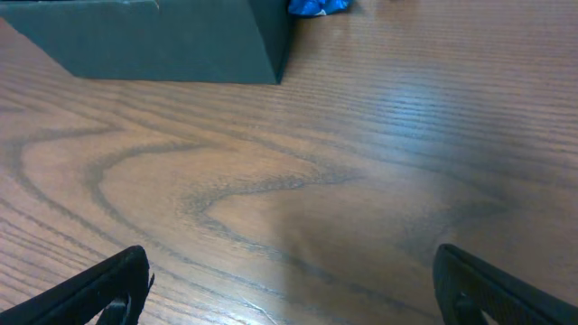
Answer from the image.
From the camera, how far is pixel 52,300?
6.3 centimetres
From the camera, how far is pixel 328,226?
17.6 centimetres
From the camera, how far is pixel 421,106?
19.8 centimetres
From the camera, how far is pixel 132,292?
8.8 centimetres
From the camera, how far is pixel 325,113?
21.0 centimetres
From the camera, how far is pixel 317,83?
22.3 centimetres
